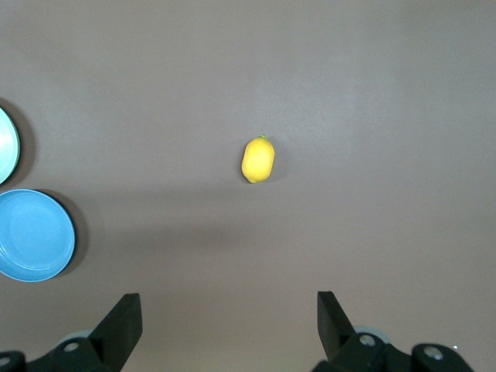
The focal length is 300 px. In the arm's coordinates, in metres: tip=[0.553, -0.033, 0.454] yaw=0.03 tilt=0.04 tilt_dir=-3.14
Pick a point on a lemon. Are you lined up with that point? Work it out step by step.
Lemon: pixel (257, 163)
Spot straight below the gripper: (252, 190)
Error right in the picture ≈ 0.012 m
Error up in the picture ≈ 0.058 m
Picture right, in the arm's axes = (cos(yaw), sin(yaw)) = (cos(0.03), sin(0.03)) = (1.000, 0.030)
Picture up, in the arm's axes = (-sin(yaw), cos(yaw)) = (-0.030, 1.000)
Move = error right × picture right + error up × picture up = 0.012 × (1.000, 0.030) + 0.058 × (-0.030, 1.000) = (0.010, 0.058) m
New position = tip + move = (0.553, -0.033) + (0.010, 0.058) = (0.563, 0.025) m
Length of the move = √(0.010² + 0.058²) = 0.059 m
Lined up (within 0.02 m)? 0.059 ≥ 0.02, so no
